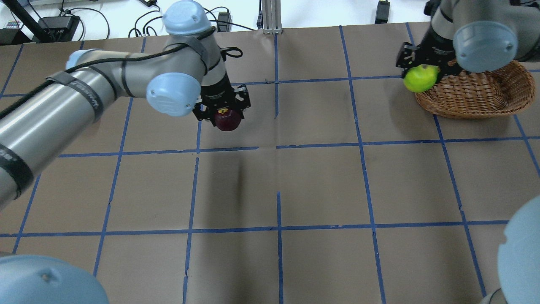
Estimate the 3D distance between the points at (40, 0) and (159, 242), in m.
1.279
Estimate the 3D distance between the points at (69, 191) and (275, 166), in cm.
60.8
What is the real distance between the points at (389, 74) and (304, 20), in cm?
44.1
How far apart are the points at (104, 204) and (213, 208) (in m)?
0.315
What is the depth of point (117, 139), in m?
0.926
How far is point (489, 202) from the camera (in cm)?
78.5
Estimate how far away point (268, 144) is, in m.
0.890
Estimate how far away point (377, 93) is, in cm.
94.4
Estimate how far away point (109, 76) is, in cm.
46.6
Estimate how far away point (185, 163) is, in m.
0.877
